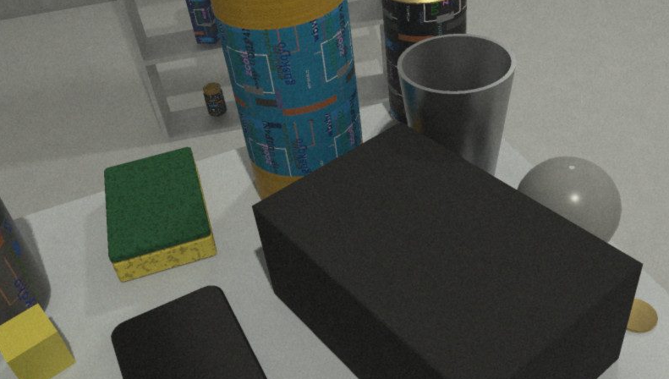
the block located at (32, 347) distance from lens: 15.9 inches
more distant: the box located at (443, 273) or the cup located at (463, 111): The cup
depth reading for the sponge located at (156, 214): 19.3 inches
the box located at (443, 273) ↔ the point at (622, 256) distance: 3.5 inches
the point at (48, 370) depth beyond the point at (622, 256): 3.1 inches
the point at (179, 373) depth from viewpoint: 15.9 inches
Euclidean distance the sponge located at (156, 214) to the cup located at (463, 111): 9.0 inches
less depth (the point at (48, 91) vs the point at (353, 201)): The point at (353, 201)
